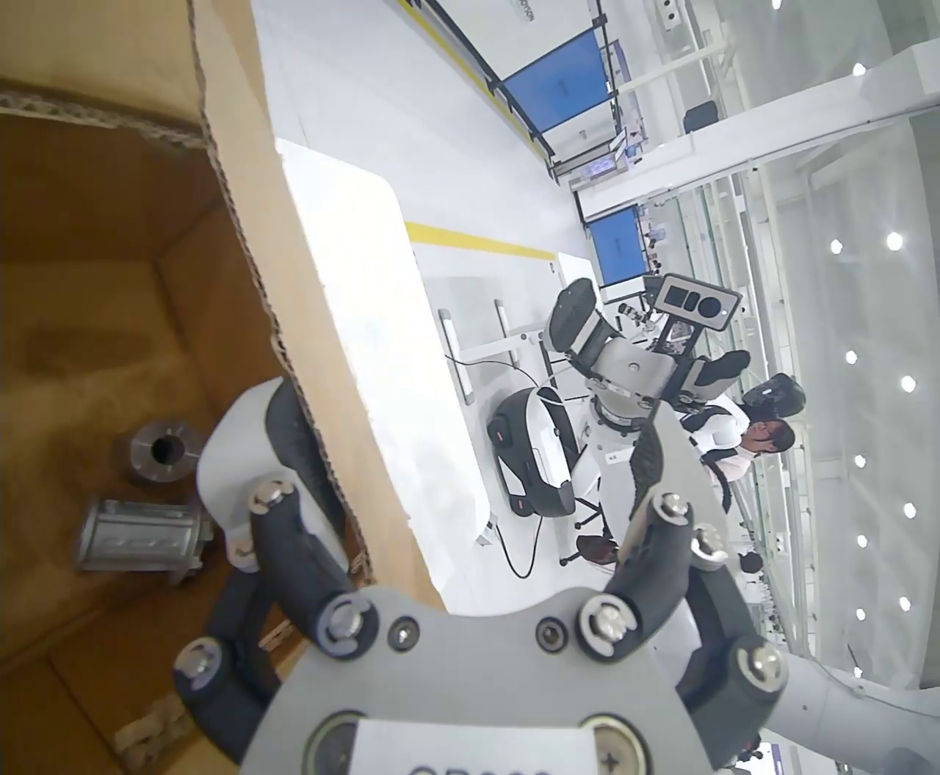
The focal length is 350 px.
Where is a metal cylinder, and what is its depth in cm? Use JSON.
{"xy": [122, 536], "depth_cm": 18.1}
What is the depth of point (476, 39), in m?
2.679
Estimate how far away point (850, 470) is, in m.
4.773
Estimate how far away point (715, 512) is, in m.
0.085
